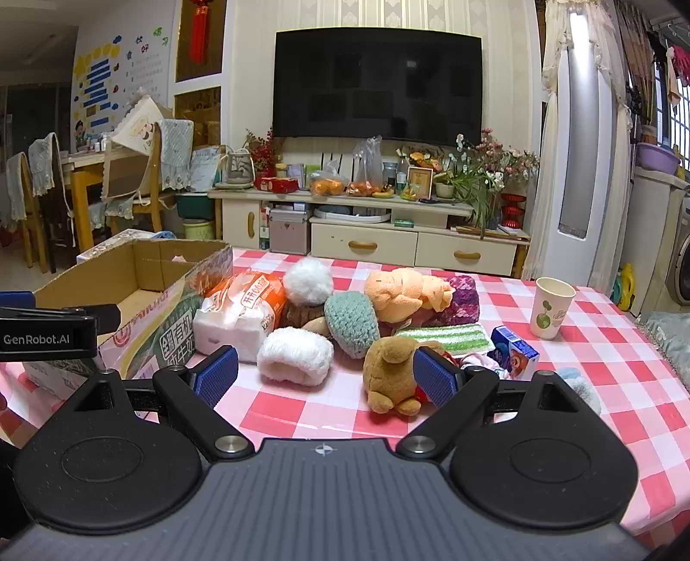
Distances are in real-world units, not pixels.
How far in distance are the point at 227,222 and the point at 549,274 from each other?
65.89 inches

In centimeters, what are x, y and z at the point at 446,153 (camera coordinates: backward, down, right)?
(-152.9, -63.1, 62.2)

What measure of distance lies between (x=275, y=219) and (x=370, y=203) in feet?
1.565

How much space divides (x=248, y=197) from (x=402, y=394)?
4.947 feet

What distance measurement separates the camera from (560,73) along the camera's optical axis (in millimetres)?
947

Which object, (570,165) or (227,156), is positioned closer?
(570,165)

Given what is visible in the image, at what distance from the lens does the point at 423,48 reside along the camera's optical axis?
4.372ft

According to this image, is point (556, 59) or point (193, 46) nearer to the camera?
point (556, 59)

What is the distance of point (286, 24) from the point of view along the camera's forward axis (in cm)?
151.5

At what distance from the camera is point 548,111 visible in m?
1.110

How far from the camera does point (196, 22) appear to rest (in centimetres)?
158.8

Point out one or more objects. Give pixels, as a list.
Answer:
- red-checked table (311, 414)

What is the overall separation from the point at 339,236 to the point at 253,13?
1.590 metres

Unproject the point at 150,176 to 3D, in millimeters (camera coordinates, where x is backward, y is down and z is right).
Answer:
(-1567, -554, -1002)

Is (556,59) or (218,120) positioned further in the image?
(218,120)

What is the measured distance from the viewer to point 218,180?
5.878ft

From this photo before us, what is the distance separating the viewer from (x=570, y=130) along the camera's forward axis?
3.362 feet

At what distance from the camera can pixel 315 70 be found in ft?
5.008
